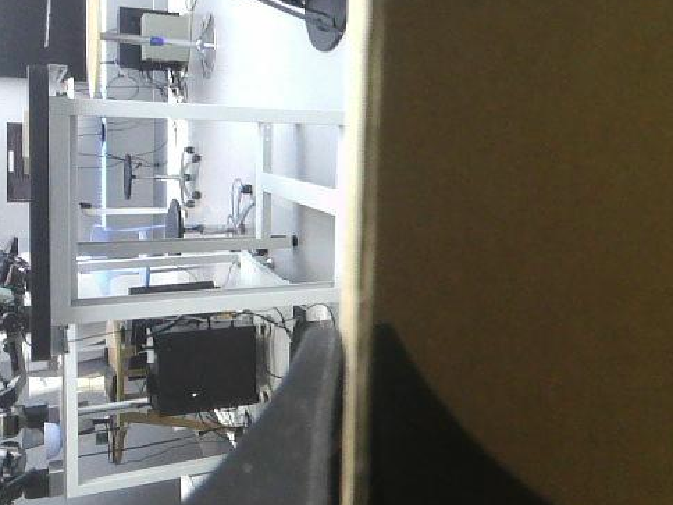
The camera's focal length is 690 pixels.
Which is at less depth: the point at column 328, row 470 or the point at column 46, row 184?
point at column 328, row 470
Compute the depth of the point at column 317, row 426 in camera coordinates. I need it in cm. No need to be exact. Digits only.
9
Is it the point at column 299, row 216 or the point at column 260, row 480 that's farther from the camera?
point at column 299, row 216
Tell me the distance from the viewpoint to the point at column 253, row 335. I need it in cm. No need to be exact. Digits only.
300
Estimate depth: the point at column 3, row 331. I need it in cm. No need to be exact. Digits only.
238
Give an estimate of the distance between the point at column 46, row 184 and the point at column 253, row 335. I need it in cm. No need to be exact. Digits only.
148
